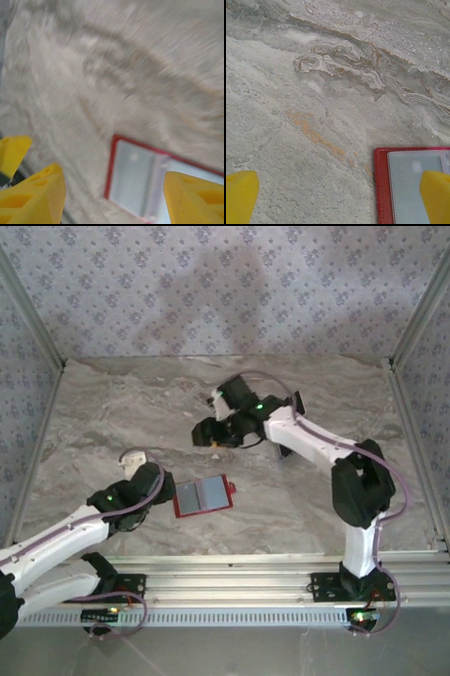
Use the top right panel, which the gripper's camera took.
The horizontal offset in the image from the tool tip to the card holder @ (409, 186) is 0.069 m right.
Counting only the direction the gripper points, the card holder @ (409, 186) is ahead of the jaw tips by 0.062 m.
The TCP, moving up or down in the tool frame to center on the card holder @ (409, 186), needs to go 0.072 m down.
